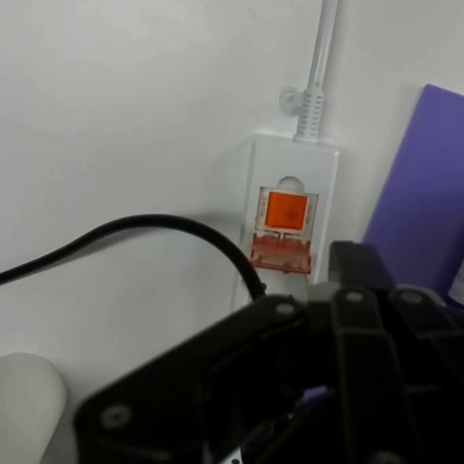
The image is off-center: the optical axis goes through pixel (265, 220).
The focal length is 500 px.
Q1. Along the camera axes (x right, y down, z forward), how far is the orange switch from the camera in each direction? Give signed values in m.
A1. (0.012, -0.009, 0.282)

